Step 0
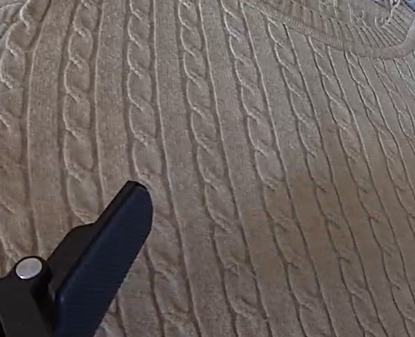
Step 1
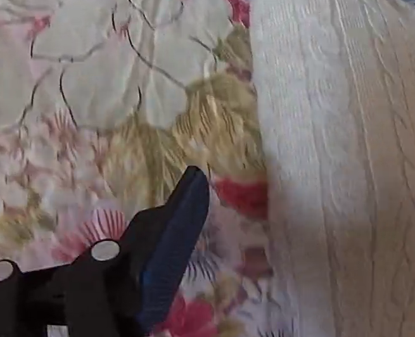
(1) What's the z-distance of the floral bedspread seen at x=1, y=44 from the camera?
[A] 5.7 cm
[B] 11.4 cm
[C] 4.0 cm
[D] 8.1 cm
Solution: B
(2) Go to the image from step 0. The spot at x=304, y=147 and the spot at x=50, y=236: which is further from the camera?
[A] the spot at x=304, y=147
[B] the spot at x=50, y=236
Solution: A
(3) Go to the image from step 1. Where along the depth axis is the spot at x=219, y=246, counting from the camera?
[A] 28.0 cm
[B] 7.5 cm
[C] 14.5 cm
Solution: C
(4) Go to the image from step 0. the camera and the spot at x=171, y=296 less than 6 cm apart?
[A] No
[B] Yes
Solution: A
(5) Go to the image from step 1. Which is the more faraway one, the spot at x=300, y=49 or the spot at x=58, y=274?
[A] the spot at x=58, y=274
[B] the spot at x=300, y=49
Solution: B
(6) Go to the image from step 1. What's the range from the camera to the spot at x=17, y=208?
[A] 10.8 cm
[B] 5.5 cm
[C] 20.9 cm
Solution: A
